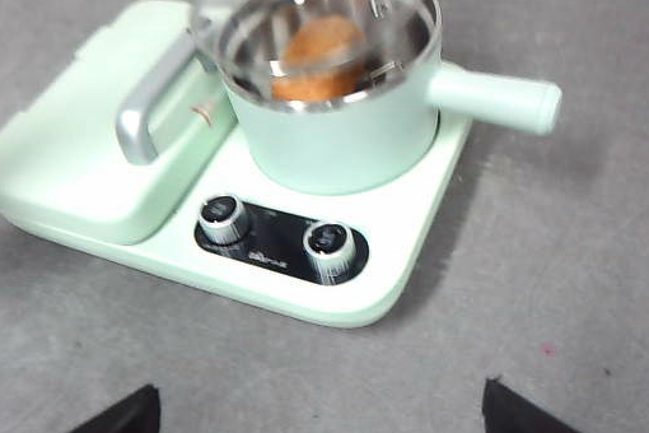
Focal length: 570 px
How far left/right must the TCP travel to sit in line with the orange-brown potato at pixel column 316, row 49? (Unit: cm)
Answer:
left: 0.3 centimetres
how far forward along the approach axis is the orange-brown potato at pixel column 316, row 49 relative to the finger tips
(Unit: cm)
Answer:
30.9 centimetres
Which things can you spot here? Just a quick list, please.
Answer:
A mint-green cooking appliance with two knobs, a lidded section with a silver handle, a pot, an orange-brown object and two dark gripper tips.
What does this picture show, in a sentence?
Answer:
It shows a mint-green cooking appliance with a small handled pot on it, holding an orange-brown object, on a grey surface.
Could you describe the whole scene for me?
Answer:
A pale mint-green countertop cooking appliance sits on a mottled grey surface, with a lidded section with a silver handle on the left and a matching pot on the right. The pot has a steel interior and holds an orange-brown object, and two knobs sit on a black panel at the front. Dark gripper tips poke in at the bottom corners of the view.
